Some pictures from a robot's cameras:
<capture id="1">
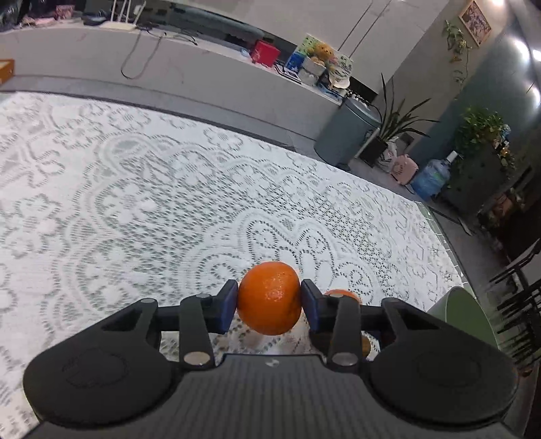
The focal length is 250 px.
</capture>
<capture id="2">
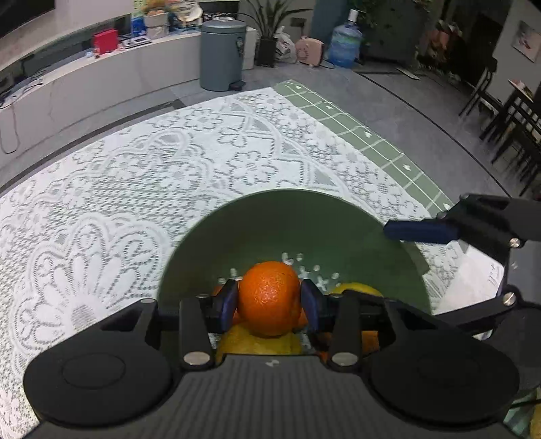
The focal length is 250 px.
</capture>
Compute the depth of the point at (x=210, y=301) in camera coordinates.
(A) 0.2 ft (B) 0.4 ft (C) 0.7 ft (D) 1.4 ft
(B) 0.4 ft
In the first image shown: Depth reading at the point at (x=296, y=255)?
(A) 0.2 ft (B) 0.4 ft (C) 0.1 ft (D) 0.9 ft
(D) 0.9 ft
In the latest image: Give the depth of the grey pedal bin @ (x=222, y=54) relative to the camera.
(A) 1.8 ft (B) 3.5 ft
(B) 3.5 ft
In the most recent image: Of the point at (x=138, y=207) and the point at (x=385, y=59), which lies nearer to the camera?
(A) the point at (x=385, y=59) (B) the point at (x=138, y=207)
(B) the point at (x=138, y=207)
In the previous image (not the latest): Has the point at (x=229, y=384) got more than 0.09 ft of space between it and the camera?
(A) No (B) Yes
(B) Yes
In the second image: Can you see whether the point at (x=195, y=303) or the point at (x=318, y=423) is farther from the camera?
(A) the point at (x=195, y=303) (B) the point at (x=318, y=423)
(A) the point at (x=195, y=303)
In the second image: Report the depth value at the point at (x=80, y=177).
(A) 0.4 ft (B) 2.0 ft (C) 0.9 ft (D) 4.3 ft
(C) 0.9 ft
